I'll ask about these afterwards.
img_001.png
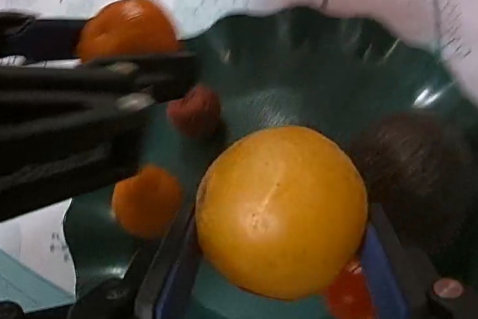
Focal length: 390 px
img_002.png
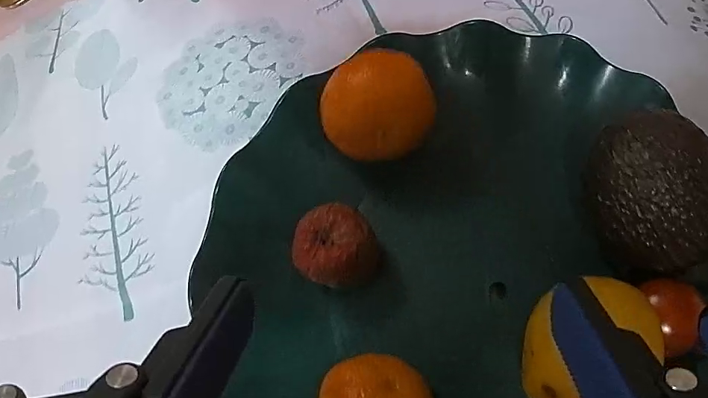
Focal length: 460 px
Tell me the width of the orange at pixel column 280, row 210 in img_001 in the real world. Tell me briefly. Width-wise, the orange at pixel column 280, row 210 in img_001 comes in at 0.048 m.
